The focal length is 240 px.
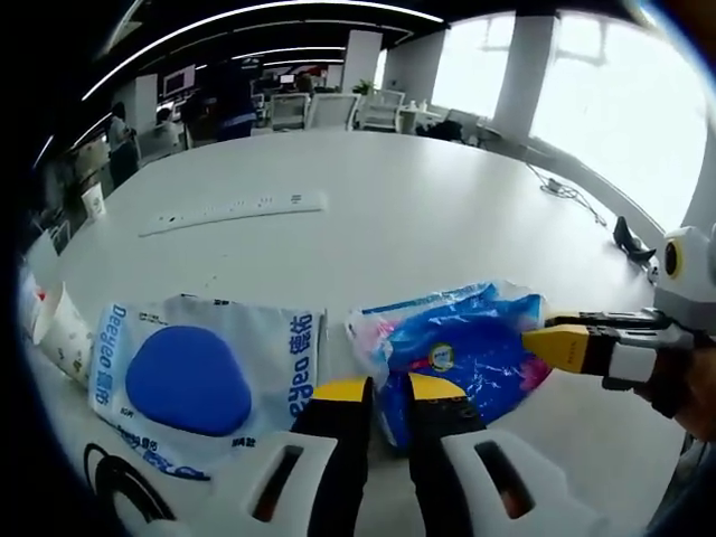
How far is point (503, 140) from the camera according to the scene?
182.9cm

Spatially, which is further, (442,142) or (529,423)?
(442,142)

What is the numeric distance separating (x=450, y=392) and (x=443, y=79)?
4364mm

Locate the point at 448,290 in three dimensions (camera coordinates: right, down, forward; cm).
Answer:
(6.2, 1.3, 21.0)

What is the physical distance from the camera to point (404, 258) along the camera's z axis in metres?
0.233

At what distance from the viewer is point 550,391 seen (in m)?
0.139

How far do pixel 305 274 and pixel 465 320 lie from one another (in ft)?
0.449

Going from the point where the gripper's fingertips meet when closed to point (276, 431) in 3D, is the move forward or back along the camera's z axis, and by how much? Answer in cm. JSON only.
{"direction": "back", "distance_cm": 2.6}

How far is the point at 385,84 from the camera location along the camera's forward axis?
4069 millimetres

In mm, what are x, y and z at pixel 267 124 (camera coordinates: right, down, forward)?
(-1318, -1774, 2132)

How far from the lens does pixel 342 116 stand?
63.68 inches

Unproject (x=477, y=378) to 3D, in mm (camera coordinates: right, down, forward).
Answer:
(59, 63, 126)

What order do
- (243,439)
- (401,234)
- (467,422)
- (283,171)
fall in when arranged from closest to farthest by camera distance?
(467,422)
(243,439)
(401,234)
(283,171)

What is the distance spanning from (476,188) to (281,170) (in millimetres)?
380

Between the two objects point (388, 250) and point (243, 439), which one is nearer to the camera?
point (243, 439)

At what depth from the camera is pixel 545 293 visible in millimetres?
226

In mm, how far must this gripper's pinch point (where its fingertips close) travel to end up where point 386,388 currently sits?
16

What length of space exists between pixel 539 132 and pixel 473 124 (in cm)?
72.3

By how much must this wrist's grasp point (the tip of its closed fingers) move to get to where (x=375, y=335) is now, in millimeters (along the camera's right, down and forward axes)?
(0, -16, 12)

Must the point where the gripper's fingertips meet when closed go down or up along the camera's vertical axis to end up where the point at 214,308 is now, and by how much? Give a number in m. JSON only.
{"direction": "up", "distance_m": 0.026}

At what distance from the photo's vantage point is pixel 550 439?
109 mm

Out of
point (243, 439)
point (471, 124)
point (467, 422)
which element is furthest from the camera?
point (471, 124)

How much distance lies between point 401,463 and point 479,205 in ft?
1.259

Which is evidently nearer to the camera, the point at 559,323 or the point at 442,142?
the point at 559,323

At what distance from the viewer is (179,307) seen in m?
0.135

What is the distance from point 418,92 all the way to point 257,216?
4.719m

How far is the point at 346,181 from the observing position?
1.176 feet
